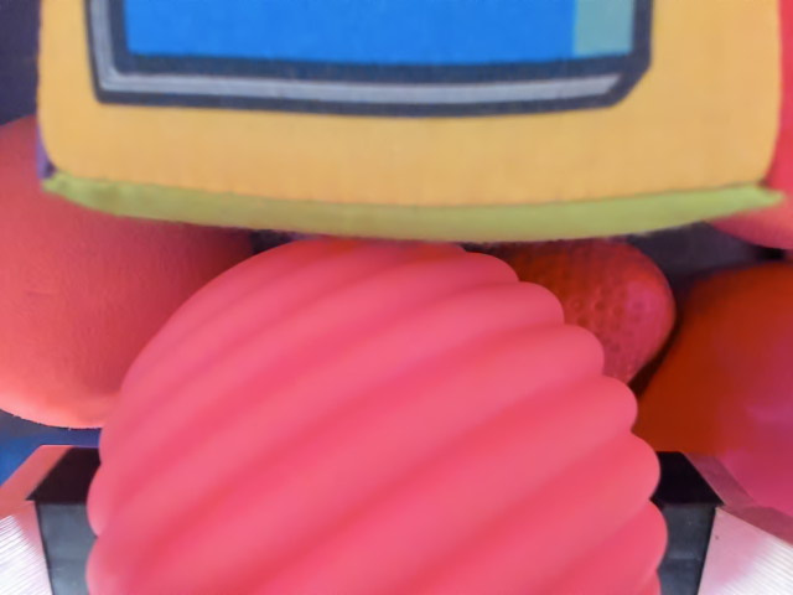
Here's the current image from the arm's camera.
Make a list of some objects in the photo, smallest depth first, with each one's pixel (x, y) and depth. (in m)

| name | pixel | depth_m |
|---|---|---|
| yellow fabric block | [704, 114] | 0.058 |
| red textured toy | [611, 289] | 0.114 |

